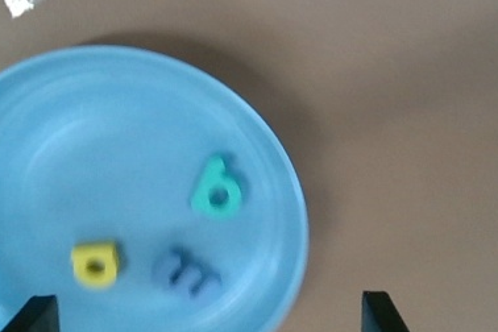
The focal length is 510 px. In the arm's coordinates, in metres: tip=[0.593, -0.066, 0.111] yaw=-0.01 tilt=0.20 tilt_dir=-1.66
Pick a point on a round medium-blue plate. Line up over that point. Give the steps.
Round medium-blue plate: at (4, 170)
Where the gripper would land: (228, 167)
Offset right in the image ≈ -0.120 m
Offset up in the image ≈ 0.000 m
Image right, in the arm's axes = (cos(yaw), sin(yaw)) = (cos(-0.01), sin(-0.01)) = (1.000, -0.010)
Image up, in the arm's axes = (-sin(yaw), cos(yaw)) = (0.010, 1.000)
Move = offset right × image right + offset up × image up = -0.120 × (1.000, -0.010) + 0.000 × (0.010, 1.000) = (-0.120, 0.001) m
Target = tip + move = (0.593, -0.066) + (-0.120, 0.001) = (0.473, -0.065) m
Length of the move = √((-0.120)² + 0.001²) = 0.120 m
Lined up already (within 0.02 m)? 0.120 ≥ 0.02, so no
